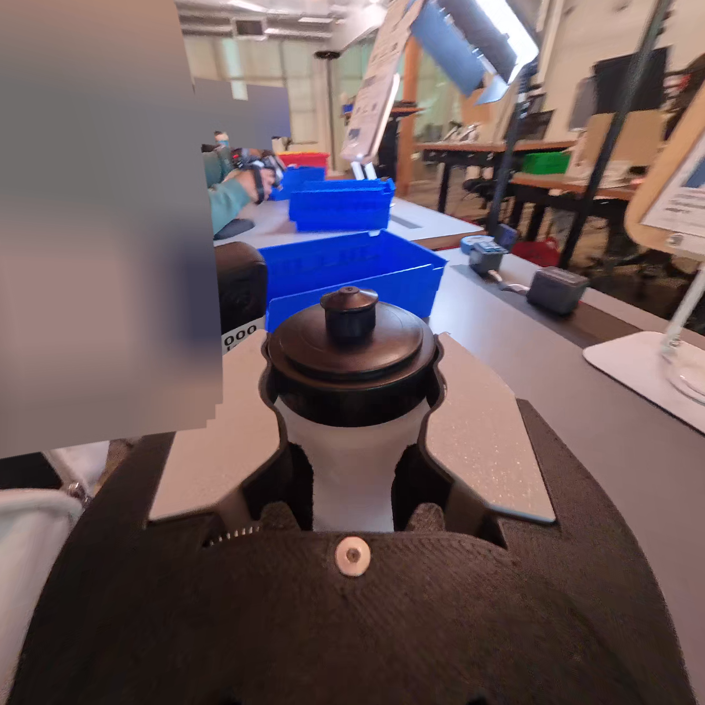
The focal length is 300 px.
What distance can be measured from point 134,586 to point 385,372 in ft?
0.26

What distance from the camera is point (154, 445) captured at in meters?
0.07

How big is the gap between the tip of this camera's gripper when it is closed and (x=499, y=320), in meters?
0.44

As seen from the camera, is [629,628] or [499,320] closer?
[629,628]

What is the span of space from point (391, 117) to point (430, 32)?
12.014 feet

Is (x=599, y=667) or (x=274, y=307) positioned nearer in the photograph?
(x=599, y=667)

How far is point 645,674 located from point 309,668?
4.7 cm

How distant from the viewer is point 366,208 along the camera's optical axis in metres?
0.82

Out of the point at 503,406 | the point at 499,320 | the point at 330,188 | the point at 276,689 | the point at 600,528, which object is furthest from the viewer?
the point at 330,188

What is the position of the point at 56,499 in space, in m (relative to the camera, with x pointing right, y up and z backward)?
(-0.166, -0.082, -0.166)

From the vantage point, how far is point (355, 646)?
0.04 metres

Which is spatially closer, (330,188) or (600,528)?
(600,528)

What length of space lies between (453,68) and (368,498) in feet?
3.55

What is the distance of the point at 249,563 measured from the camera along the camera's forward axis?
49 mm

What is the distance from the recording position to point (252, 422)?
8.0 cm

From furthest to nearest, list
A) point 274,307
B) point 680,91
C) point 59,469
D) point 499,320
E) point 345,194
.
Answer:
point 680,91 > point 345,194 > point 499,320 > point 274,307 > point 59,469

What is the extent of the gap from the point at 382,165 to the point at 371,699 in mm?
5041

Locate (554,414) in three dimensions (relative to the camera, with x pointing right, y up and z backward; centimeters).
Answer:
(23.2, -7.1, -34.0)

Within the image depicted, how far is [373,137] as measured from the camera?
92.2cm

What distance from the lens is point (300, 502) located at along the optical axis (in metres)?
0.26

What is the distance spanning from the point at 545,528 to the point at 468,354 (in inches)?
2.44

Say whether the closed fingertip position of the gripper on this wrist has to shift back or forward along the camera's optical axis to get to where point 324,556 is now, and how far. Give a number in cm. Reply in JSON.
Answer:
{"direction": "back", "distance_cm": 9.4}

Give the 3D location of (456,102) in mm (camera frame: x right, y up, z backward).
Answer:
(1714, 4122, -4887)

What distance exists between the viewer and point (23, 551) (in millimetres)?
154

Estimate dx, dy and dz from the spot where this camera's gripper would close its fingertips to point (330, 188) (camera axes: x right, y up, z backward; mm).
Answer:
(-73, 546, -854)

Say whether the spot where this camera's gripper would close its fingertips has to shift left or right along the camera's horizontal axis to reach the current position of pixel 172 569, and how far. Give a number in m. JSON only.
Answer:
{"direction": "left", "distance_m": 0.029}

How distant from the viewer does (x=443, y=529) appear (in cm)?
6.9
